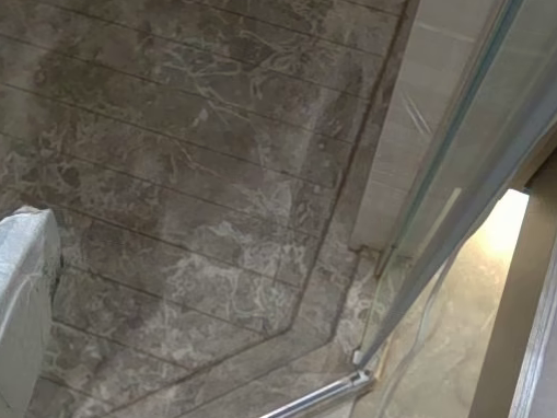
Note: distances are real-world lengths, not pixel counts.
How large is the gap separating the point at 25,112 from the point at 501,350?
71.2 centimetres

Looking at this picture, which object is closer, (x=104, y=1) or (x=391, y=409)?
(x=391, y=409)

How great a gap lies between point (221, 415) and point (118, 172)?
0.353 m

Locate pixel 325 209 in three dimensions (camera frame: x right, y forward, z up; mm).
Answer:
(63, 966, -2)

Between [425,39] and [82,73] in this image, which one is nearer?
[425,39]

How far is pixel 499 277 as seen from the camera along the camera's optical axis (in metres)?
0.955

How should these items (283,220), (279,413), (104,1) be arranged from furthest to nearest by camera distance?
(104,1)
(283,220)
(279,413)

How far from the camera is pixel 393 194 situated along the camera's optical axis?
789 millimetres

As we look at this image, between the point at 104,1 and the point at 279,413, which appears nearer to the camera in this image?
the point at 279,413

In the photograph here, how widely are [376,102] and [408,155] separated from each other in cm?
34.0

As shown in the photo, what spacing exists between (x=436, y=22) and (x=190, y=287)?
20.43 inches

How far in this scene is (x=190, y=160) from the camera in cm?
98.1

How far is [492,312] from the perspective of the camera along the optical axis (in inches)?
36.78

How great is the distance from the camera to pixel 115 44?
1040mm

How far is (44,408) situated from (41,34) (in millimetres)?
532

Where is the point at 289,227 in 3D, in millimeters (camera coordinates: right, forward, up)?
(14, 954, -25)

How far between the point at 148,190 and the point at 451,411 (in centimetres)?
48.7

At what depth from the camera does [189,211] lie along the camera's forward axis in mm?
953

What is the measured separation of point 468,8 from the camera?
1.574 ft

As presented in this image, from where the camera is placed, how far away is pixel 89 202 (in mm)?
950

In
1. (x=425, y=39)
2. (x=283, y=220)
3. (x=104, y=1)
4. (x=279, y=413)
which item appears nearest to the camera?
(x=425, y=39)

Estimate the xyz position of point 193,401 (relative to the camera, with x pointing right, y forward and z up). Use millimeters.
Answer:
(-105, 863, -236)

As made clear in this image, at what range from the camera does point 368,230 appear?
35.43 inches
